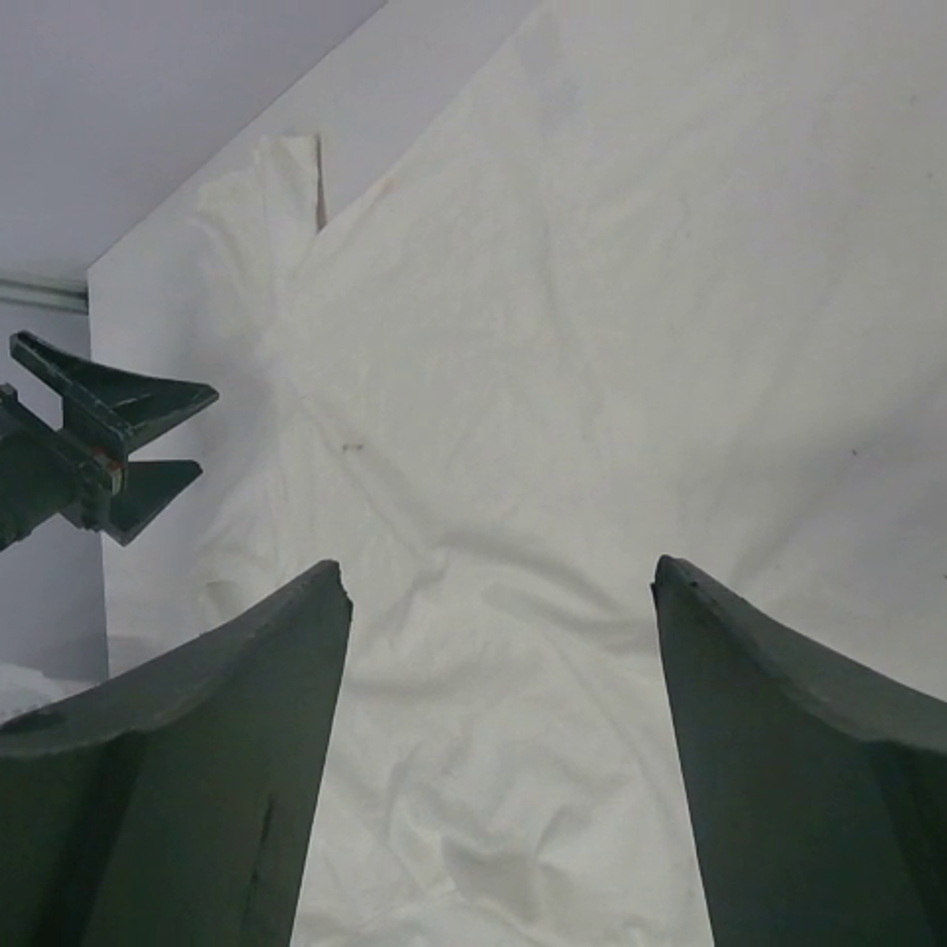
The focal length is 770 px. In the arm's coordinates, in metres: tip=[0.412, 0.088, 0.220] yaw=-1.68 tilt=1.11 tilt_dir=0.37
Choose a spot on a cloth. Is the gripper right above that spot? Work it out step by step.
Cloth: pixel (665, 296)
Going straight down, the gripper lands at: (857, 542)
Gap right in the picture ≈ -0.083 m
Gap up in the picture ≈ 0.112 m
Picture right, in the arm's axes = (cos(yaw), sin(yaw)) = (cos(-1.68), sin(-1.68)) = (-0.109, -0.994)
Picture up, in the arm's axes = (-sin(yaw), cos(yaw)) = (0.994, -0.109)
Move = gap right * picture right + gap up * picture up = -0.083 * (-0.109, -0.994) + 0.112 * (0.994, -0.109) = (0.120, 0.070) m
Target = tip + move = (0.412, 0.088) + (0.120, 0.070) = (0.532, 0.158) m
Length of the move = sqrt(0.120^2 + 0.070^2) = 0.139 m
Lined up (within 0.02 m)? 0.139 >= 0.02, so no
